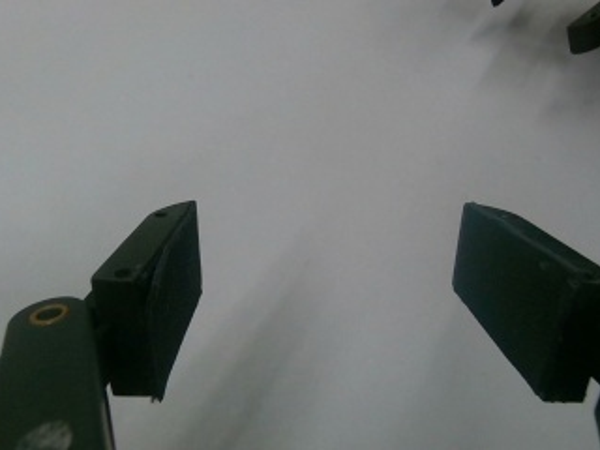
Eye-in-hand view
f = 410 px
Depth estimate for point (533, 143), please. 240 mm.
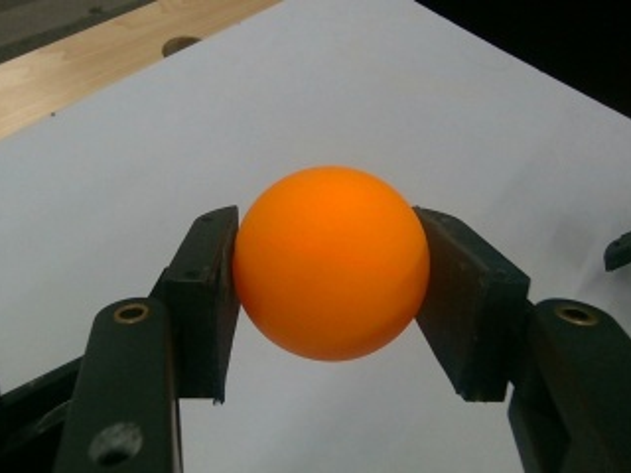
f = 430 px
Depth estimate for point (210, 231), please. 93 mm.
